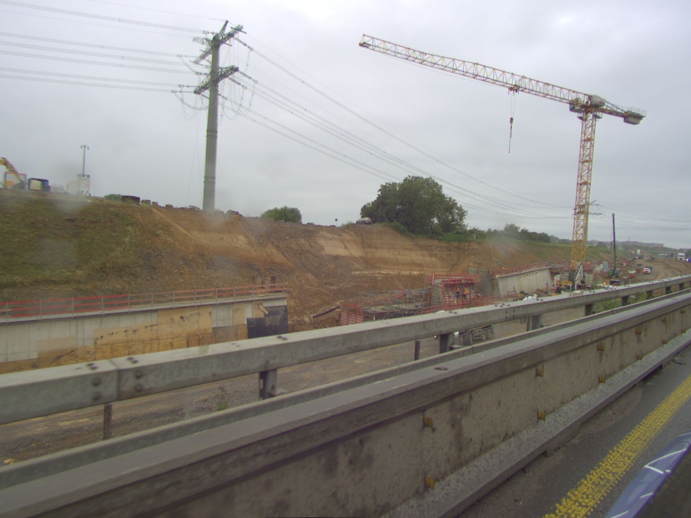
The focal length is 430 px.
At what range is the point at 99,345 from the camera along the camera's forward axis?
3254 centimetres

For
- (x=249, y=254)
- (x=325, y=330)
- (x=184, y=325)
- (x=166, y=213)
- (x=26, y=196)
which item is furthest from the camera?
(x=249, y=254)

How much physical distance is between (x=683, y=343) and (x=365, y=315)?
4461 centimetres

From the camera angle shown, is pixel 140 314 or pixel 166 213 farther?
pixel 166 213

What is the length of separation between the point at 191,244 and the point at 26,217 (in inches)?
617

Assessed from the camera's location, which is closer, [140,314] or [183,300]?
[140,314]

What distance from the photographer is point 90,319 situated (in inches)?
1272

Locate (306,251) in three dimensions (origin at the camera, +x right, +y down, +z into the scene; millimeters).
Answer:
(-7191, -1415, 77679)

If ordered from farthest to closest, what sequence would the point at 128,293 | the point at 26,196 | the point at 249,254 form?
the point at 249,254 → the point at 26,196 → the point at 128,293

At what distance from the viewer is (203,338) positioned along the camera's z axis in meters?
38.4

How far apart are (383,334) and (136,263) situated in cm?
2963

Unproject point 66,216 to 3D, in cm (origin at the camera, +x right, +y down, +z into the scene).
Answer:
(-2836, -415, 4161)

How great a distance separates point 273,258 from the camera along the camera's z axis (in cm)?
6559

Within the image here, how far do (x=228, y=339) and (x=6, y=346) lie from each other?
56.3 ft

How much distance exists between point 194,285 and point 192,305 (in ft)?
12.4

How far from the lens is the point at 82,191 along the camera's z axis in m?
50.6

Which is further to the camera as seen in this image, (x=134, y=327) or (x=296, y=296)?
(x=296, y=296)

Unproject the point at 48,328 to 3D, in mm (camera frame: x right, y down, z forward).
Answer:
(-22075, 4970, 30371)

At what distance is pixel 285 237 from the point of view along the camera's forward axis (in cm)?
7715

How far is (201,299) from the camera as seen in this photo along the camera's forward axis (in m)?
38.2

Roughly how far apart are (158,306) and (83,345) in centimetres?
627

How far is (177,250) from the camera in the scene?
44948mm

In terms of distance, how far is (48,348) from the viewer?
3023 cm
